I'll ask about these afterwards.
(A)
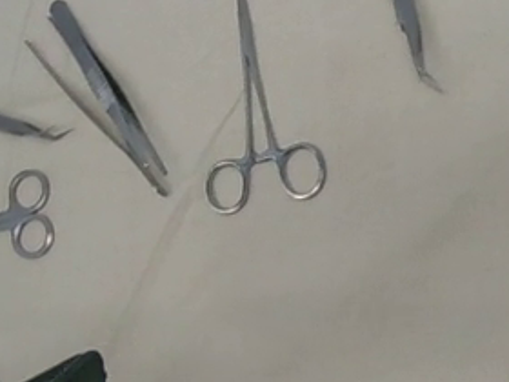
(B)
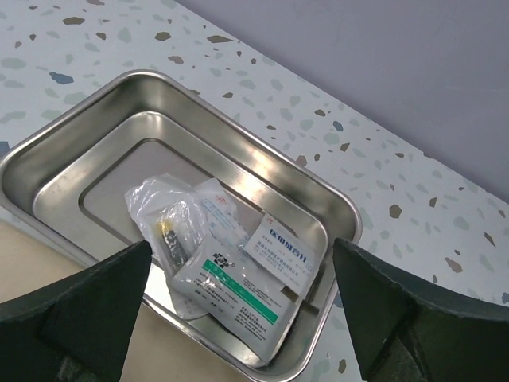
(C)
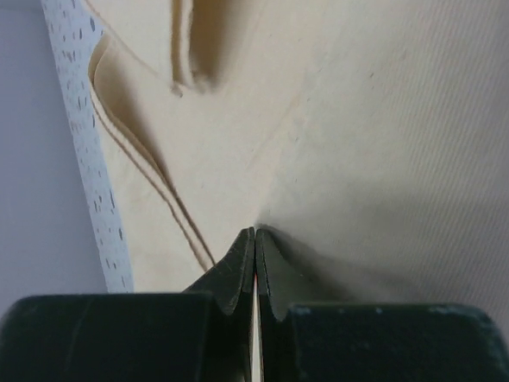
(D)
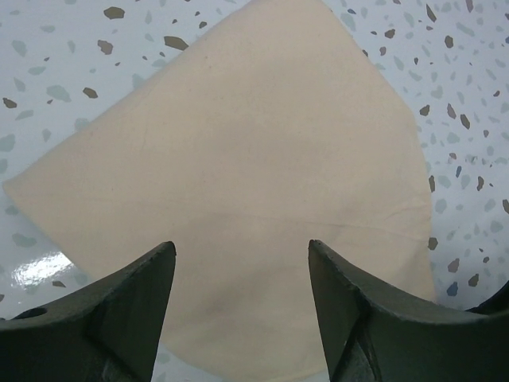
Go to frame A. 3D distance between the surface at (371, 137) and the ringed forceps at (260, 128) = 6 centimeters
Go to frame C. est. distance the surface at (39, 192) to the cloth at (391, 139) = 70 centimeters
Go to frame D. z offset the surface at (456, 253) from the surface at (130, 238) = 9 centimeters
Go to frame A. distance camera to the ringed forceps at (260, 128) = 38 centimeters
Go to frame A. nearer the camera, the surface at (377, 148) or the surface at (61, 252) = the surface at (377, 148)
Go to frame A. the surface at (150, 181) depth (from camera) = 40 centimeters
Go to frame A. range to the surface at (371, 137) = 35 centimeters
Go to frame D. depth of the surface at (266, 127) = 31 centimeters
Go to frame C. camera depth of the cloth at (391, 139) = 10 centimeters
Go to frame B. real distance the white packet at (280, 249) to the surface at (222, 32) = 29 centimeters
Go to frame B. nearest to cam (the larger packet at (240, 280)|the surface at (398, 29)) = the larger packet at (240, 280)
